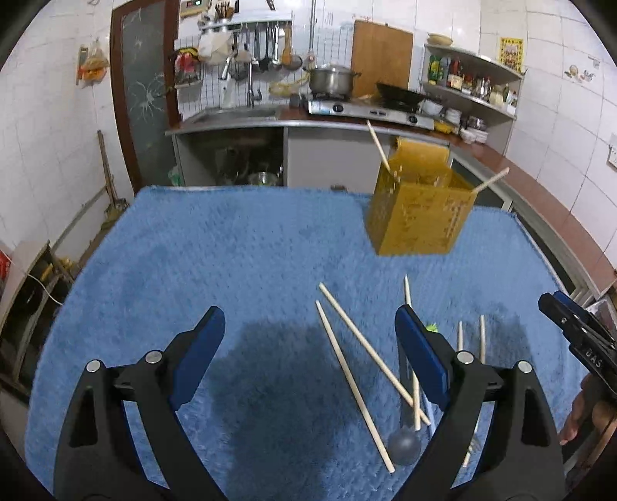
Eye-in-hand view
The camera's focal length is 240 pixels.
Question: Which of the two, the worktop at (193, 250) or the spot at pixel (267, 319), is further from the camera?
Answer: the worktop at (193, 250)

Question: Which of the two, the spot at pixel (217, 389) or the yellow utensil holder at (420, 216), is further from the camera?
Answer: the yellow utensil holder at (420, 216)

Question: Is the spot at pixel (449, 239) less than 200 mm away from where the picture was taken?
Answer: no

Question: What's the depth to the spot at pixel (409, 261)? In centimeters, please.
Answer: 36.2 cm

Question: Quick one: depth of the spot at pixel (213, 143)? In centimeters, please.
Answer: 110.4 cm

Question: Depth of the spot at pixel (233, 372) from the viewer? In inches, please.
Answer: 8.5 in

